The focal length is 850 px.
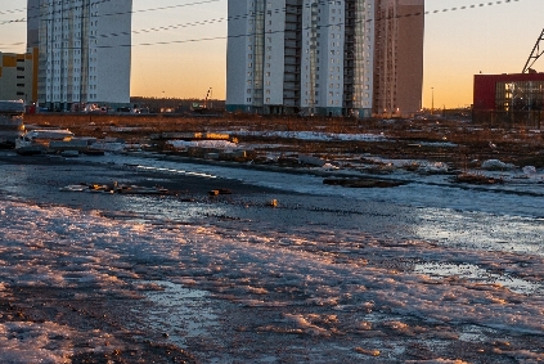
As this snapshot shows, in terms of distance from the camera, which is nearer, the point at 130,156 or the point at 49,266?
the point at 49,266

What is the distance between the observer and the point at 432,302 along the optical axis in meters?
8.38

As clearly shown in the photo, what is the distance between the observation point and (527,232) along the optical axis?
1466 cm

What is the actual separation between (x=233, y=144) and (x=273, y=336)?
34089 mm

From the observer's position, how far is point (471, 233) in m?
14.2

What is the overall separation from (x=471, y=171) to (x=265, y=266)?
62.3ft

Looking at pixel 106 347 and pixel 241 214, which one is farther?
pixel 241 214

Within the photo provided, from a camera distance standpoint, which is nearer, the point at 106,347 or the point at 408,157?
the point at 106,347

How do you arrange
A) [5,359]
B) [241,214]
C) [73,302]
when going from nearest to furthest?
1. [5,359]
2. [73,302]
3. [241,214]

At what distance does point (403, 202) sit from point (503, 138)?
40.1m

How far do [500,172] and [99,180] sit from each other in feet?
42.4

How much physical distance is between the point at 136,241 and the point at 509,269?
489 centimetres

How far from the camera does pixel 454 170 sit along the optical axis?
92.6 feet

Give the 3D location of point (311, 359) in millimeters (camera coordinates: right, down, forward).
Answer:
(280, 1285, 6302)

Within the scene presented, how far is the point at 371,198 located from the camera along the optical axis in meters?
19.8

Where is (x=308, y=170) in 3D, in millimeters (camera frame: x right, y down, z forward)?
(1123, -379, 27476)

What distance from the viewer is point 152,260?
10305 millimetres

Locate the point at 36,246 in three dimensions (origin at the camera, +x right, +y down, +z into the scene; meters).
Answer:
(-3.08, 0.84, 10.98)

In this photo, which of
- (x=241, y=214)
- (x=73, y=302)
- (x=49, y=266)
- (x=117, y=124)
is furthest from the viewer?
(x=117, y=124)

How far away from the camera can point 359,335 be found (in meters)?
7.07

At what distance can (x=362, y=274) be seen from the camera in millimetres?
9759

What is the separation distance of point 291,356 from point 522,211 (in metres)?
12.7

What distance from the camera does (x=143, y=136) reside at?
51.4m
